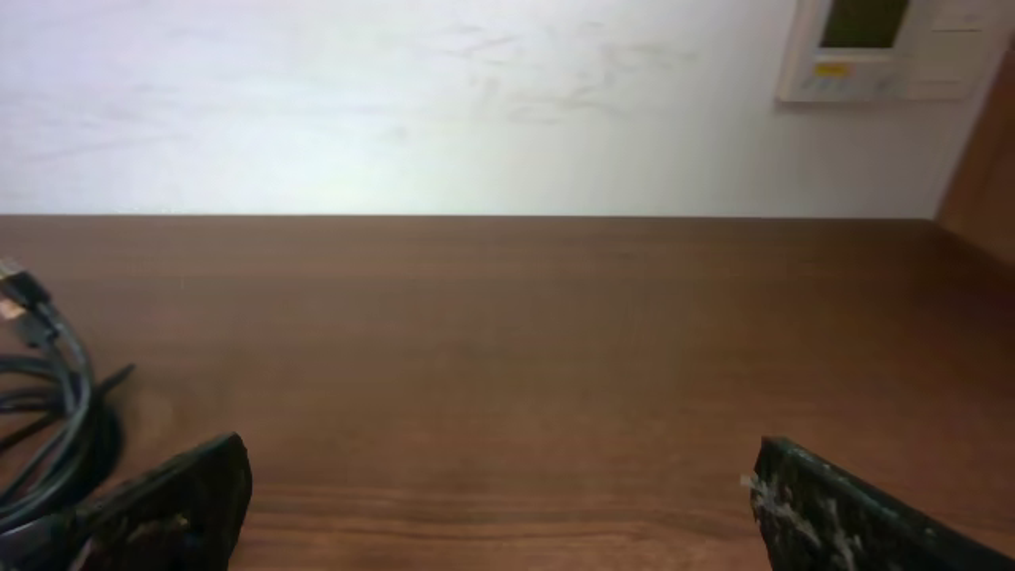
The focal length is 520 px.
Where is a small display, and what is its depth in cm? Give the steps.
Pixel: (854, 26)
Edges: (827, 24), (901, 24)
Size in the image = 901 − 827 = 74 px
True size ≈ 7.8 cm
Distance from the camera = focal length × true size / size in the image = 520 × 7.8 / 74 = 54.8 cm
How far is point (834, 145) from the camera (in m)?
0.594
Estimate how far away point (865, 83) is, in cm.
55.2
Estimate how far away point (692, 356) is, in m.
0.396
